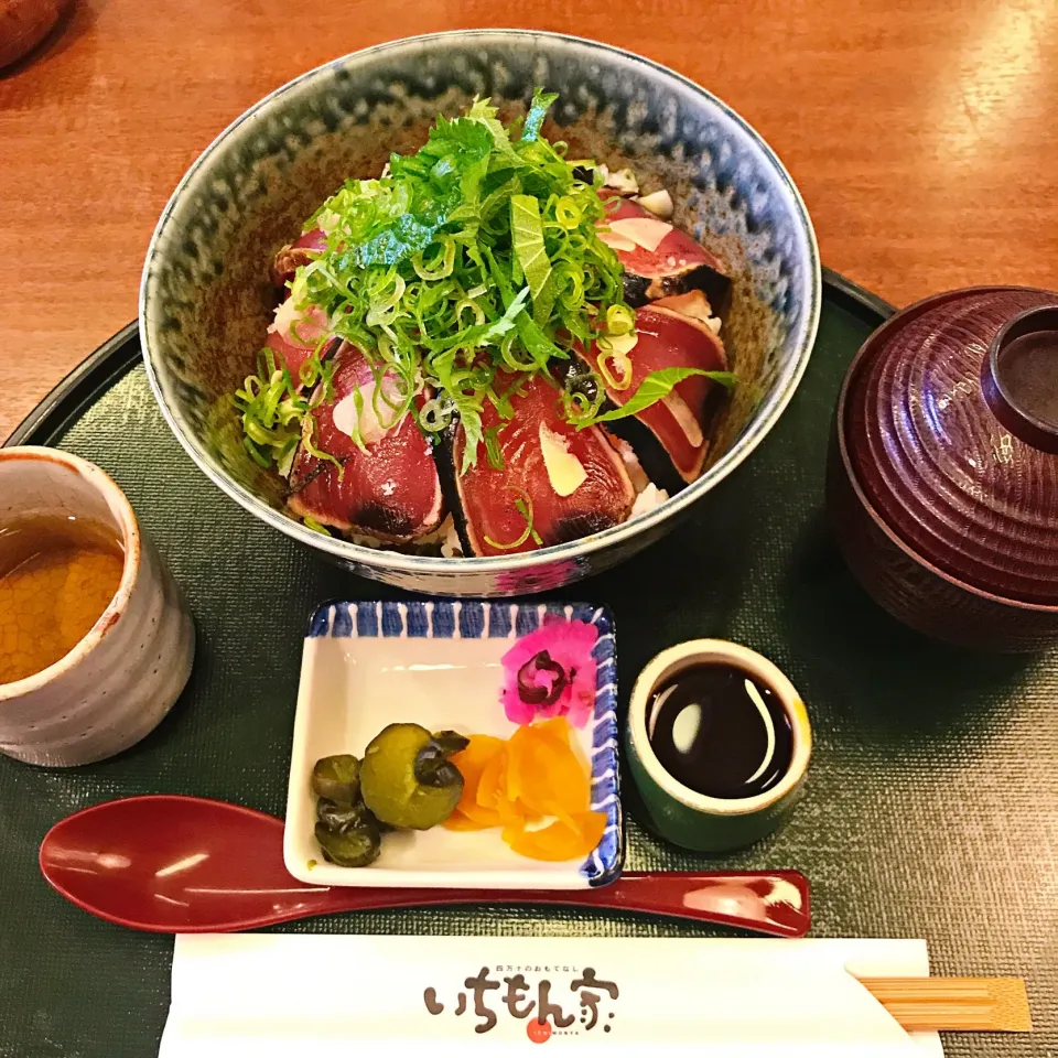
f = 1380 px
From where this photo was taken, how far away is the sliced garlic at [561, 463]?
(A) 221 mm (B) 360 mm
B
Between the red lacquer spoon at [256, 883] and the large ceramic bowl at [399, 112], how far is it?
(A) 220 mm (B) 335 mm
A
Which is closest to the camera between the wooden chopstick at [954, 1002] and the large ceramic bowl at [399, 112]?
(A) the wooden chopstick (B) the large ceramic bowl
A
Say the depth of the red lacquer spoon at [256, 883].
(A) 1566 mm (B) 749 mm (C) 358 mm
C
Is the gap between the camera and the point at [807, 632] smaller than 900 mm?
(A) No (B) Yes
B
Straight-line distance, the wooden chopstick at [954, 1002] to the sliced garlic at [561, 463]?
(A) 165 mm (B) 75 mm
A
